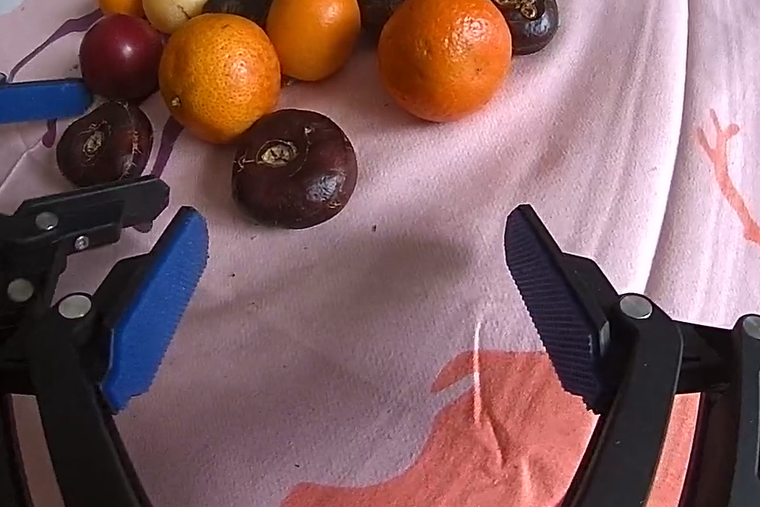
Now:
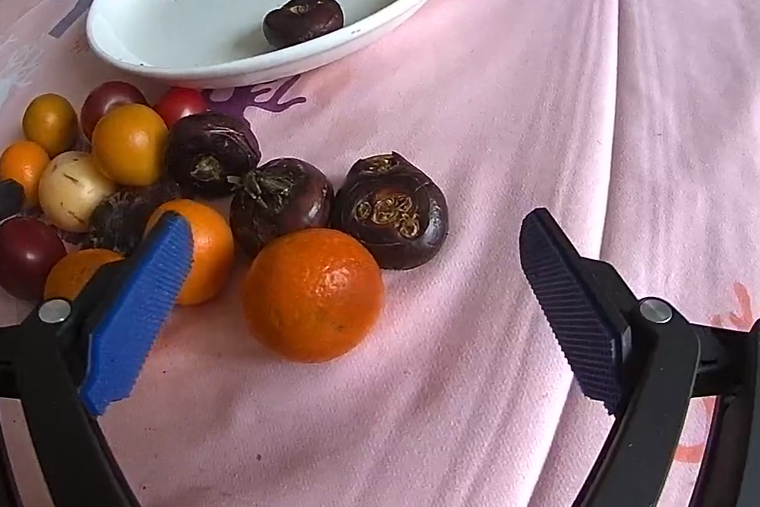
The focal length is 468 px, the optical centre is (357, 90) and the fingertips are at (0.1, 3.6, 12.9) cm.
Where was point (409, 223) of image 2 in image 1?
[528, 7]
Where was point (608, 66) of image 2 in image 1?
out of view
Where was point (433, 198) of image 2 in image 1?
out of view
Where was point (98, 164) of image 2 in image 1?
out of view
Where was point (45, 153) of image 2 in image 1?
out of view
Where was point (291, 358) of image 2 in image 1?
[419, 117]
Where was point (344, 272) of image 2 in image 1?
[482, 21]
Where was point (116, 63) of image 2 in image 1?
out of view
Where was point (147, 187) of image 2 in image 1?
out of view
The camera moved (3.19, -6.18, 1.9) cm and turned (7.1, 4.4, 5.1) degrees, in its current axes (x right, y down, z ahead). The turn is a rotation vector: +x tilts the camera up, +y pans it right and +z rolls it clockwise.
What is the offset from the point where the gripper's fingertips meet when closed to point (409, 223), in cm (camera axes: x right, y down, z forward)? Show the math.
Match in image 1: (528, 7)
Lens distortion: small
With the camera's turn undone = (528, 7) rotated by (-7.1, -4.4, -5.1) degrees = (481, 54)
Parallax in y = 54 - 223 = -169 px
Pixels from centre = 54 - 90 = -36 px
Depth = (focal length × move down - pixels from centre × move ahead) / parallax = (468 × (-6.18) - (-36) × 1.9) / (-169) = (-2892.24 - (-68.4)) / (-169) = -2823.84 / (-169) = 16.7 cm
Right of the camera ≈ 1.9 cm
Down from the camera ≈ 4.9 cm
Offset = (right, down, depth) - fingertips = (1.9, 4.9, 16.7) - (0.1, 3.6, 12.9) = (1.8, 1.3, 3.8) cm
Between the fingers? no
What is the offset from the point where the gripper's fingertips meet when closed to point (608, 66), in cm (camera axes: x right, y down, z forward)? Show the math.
Match in image 1: out of view, so can't triangulate
Depth ≈ 21.2 cm
Right of the camera ≈ 12.7 cm
Down from the camera ≈ -1.2 cm
Offset = (right, down, depth) - fingertips = (12.7, -1.2, 21.2) - (0.1, 3.6, 12.9) = (12.6, -4.8, 8.3) cm
Between the fingers? no
